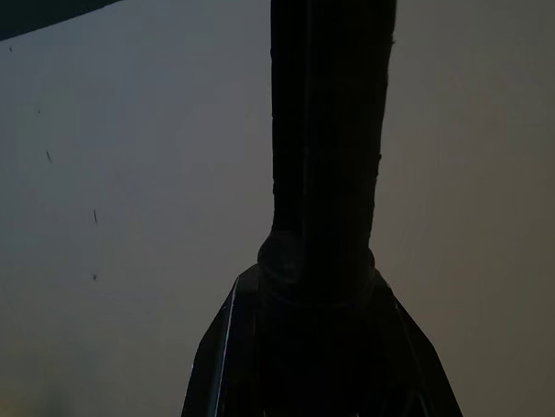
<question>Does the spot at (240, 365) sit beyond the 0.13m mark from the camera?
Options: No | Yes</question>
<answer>No</answer>
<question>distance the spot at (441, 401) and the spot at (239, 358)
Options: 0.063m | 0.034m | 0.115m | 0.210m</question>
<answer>0.034m</answer>
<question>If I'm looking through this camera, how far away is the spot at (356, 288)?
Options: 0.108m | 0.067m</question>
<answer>0.067m</answer>
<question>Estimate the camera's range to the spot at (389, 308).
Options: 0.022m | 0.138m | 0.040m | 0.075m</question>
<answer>0.075m</answer>
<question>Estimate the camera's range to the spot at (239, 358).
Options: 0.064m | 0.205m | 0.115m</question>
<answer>0.064m</answer>
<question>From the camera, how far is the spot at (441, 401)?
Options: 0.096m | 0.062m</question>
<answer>0.062m</answer>
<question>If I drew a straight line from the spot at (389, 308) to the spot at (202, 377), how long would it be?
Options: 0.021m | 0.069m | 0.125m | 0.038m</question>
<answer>0.038m</answer>
